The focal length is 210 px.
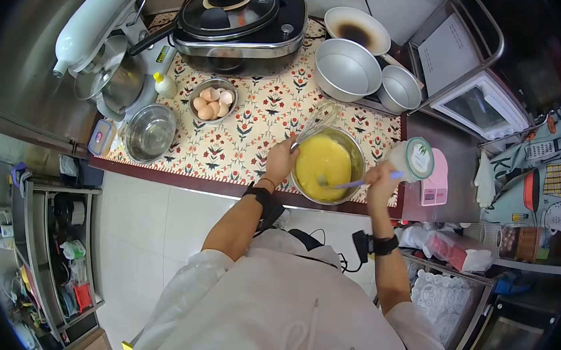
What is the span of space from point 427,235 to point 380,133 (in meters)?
0.878

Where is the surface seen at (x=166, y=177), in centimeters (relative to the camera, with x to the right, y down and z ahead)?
(-35.0, 0.9, 56.1)

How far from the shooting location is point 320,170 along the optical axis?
0.591m

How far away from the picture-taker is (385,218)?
35.7cm

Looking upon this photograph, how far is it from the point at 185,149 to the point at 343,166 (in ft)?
1.562

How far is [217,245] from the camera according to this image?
304 millimetres

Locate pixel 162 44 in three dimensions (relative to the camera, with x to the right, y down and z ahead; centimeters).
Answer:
(-43.5, -47.7, 54.2)

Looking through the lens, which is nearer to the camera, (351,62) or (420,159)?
(420,159)

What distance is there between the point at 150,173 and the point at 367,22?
3.152 ft

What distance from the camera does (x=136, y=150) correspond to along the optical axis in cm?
51.7

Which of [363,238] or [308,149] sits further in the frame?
[308,149]

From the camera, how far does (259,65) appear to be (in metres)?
0.603

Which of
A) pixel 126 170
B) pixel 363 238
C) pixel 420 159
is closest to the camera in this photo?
pixel 363 238

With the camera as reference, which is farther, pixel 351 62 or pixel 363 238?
pixel 351 62

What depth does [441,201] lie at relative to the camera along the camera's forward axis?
620 mm

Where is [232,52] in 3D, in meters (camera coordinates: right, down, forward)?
(-0.152, -0.380, 0.541)

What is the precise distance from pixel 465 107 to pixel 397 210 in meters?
0.627

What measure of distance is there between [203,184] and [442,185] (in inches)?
33.55

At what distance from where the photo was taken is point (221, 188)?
0.580 m

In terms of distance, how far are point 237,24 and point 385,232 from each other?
63.9 cm

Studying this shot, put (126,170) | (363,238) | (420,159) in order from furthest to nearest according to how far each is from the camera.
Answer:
(126,170)
(420,159)
(363,238)

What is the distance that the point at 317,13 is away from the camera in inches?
26.49

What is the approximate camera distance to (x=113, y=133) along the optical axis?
538mm
